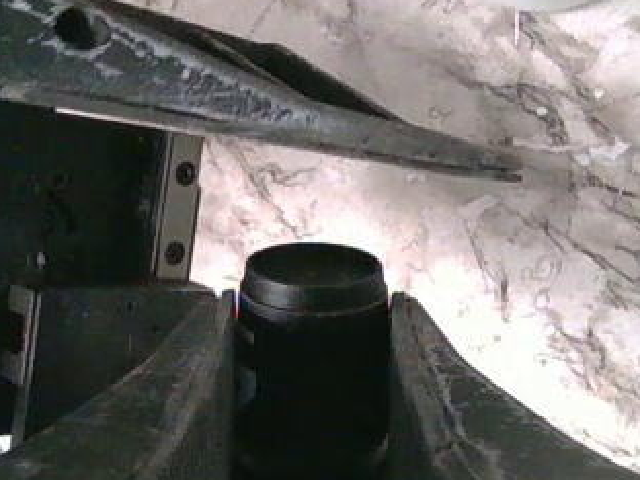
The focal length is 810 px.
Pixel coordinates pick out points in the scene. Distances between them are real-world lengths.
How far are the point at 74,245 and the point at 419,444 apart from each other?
0.116 meters

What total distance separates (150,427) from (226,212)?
31.6cm

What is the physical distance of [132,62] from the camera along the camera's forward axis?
0.453ft

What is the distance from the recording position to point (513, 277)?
1.070 ft

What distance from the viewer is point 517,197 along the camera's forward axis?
0.334 metres

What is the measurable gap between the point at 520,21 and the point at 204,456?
305 millimetres

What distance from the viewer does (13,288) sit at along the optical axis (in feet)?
0.576

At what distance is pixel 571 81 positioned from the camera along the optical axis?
33.7 centimetres

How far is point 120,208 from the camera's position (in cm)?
19.3

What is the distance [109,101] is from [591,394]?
228 mm

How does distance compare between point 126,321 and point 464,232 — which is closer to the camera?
point 126,321

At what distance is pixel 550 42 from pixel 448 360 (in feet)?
0.887

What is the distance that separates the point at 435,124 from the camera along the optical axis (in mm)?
360

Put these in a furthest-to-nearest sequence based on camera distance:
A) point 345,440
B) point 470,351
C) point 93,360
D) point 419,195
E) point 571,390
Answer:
point 419,195 > point 470,351 > point 571,390 > point 93,360 > point 345,440

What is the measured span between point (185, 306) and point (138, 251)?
0.061 ft

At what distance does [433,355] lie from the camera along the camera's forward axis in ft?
0.364

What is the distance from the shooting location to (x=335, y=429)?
132 mm

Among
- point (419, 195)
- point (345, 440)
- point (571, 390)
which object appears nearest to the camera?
point (345, 440)

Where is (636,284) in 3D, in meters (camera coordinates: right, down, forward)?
(0.120, 0.017, 0.304)

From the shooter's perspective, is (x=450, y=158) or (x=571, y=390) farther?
(x=571, y=390)

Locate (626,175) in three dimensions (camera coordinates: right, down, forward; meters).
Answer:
(0.121, -0.026, 0.317)

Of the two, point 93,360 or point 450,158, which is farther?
point 93,360

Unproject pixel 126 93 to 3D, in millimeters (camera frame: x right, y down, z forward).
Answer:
(-33, -25, 138)
